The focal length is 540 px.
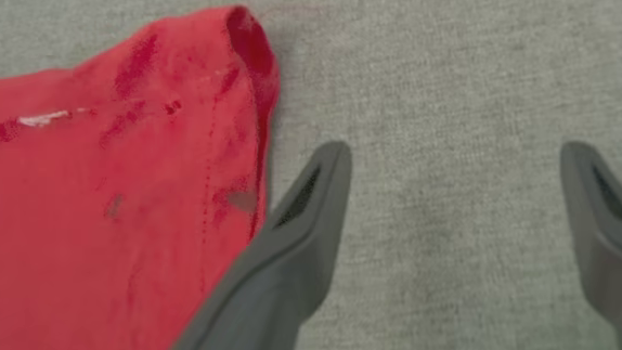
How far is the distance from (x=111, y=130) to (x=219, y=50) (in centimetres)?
4.5

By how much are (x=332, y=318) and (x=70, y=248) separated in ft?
0.272

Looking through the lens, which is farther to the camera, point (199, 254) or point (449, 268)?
point (199, 254)

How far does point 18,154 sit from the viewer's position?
7.74 inches

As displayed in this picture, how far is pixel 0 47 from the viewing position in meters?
0.230

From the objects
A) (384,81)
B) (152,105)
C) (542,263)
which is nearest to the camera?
(542,263)

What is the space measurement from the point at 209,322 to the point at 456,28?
0.106 metres

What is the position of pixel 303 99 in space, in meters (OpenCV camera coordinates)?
(-0.002, -0.022, 0.158)

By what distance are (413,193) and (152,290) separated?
2.92 inches

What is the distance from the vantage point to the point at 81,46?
20.8cm

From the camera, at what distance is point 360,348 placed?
0.131 meters

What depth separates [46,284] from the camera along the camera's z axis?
175 millimetres

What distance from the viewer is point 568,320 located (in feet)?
0.366

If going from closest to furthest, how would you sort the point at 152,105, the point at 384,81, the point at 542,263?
the point at 542,263, the point at 384,81, the point at 152,105

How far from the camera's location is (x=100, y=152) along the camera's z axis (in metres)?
0.180

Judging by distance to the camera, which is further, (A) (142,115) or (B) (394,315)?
(A) (142,115)

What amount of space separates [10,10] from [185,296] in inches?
6.08

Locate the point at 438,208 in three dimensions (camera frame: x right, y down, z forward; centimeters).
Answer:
(3.1, 0.9, 13.1)

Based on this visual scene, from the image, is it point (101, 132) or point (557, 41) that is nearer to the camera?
point (557, 41)

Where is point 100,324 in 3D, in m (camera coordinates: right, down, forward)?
(-0.054, 0.039, 0.162)

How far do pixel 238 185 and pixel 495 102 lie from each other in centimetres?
7.2

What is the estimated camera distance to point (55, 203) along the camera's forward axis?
183mm

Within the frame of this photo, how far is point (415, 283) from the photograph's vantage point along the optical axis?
5.07 inches
